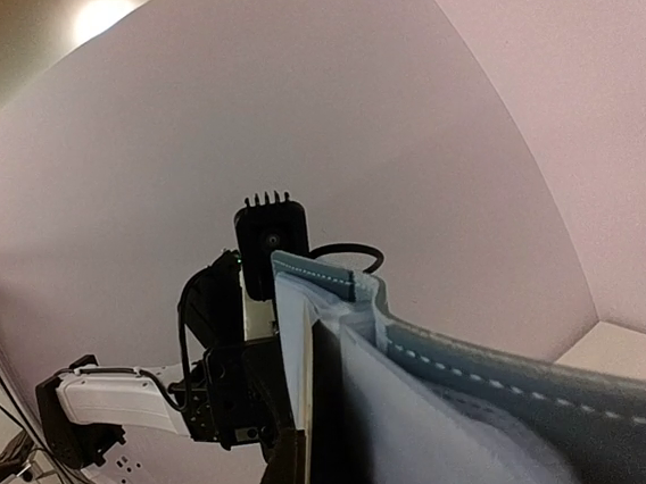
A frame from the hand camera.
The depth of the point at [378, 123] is 62.6 centimetres.
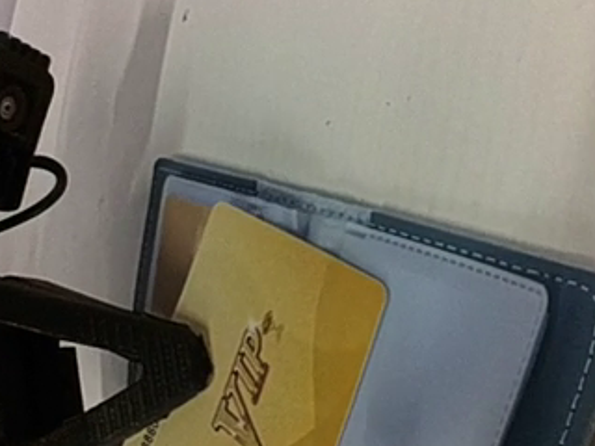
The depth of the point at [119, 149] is 24.7 centimetres.
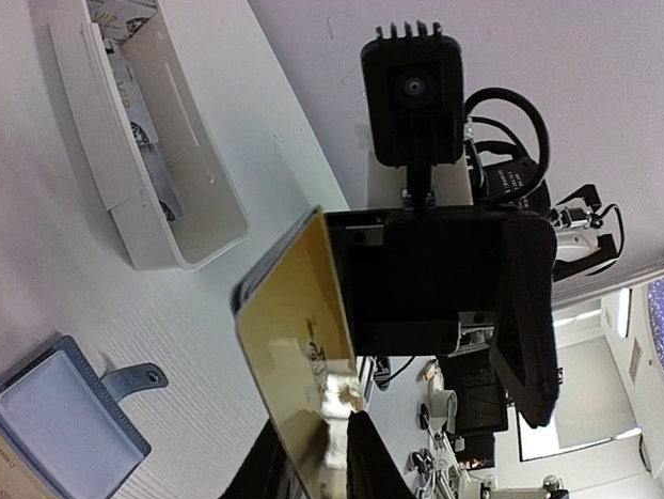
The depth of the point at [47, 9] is 20.3 centimetres.
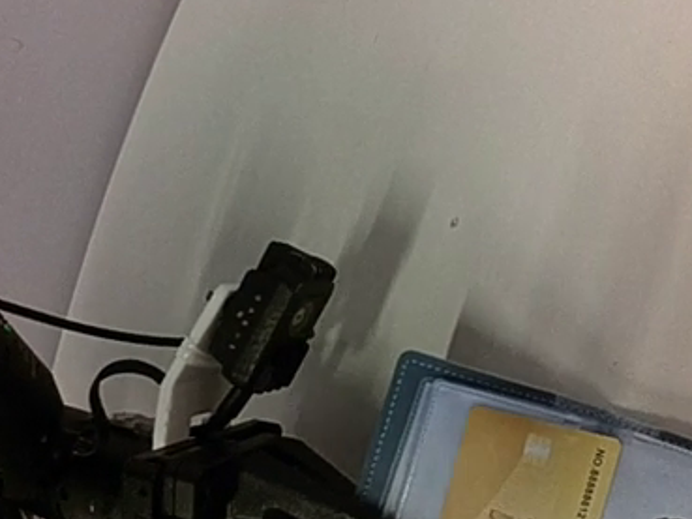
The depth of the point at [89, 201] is 52.0 centimetres.
